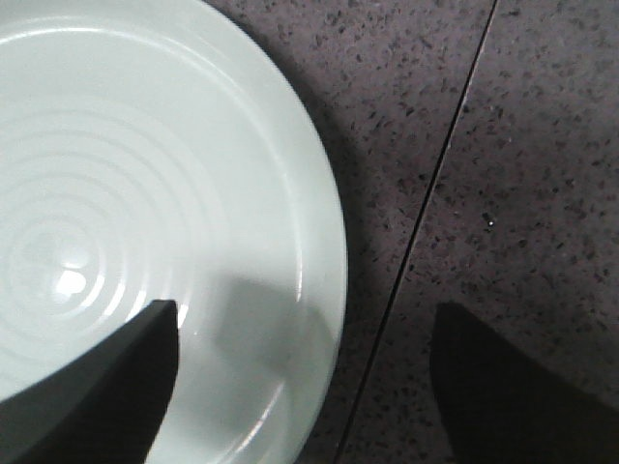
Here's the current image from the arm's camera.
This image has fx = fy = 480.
What lateral correction lines the TCP up with the plate in millimetres? Number only. Use signs: + is right.

-45

If the hand keeps moving straight where it points, how far until the fingertips are level with the plate in millimetres? Number only.

54

you need to point at the plate - up or down in your camera picture?

up

